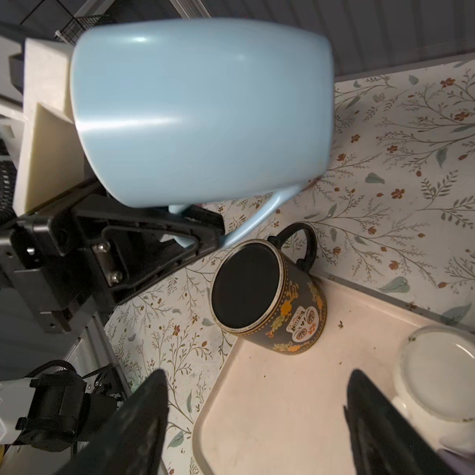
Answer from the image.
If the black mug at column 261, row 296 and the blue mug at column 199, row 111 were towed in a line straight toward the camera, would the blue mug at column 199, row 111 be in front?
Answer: Yes.
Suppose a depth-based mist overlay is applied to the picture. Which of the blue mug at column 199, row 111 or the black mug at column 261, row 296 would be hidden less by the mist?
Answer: The blue mug.
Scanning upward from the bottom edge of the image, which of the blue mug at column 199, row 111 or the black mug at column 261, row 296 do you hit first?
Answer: The black mug.
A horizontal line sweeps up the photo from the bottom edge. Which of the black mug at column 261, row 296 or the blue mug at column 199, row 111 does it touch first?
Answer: The black mug.
